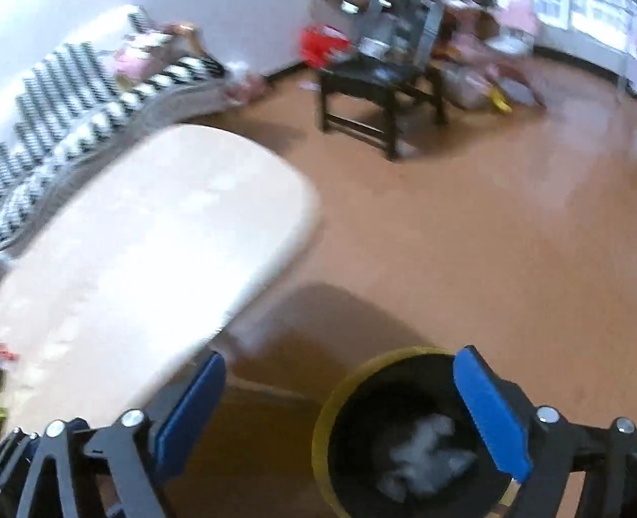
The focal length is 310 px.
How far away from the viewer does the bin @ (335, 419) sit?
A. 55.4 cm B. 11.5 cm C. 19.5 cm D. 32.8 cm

D. 32.8 cm

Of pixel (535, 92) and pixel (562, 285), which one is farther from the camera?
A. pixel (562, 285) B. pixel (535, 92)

B. pixel (535, 92)

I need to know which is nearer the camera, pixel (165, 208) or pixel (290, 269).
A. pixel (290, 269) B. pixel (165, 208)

A. pixel (290, 269)

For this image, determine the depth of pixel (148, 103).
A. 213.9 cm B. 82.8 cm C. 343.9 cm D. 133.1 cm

B. 82.8 cm

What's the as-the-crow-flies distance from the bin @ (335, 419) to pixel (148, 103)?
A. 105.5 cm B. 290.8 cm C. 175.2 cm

A. 105.5 cm

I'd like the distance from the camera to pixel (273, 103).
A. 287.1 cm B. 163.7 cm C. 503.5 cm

B. 163.7 cm

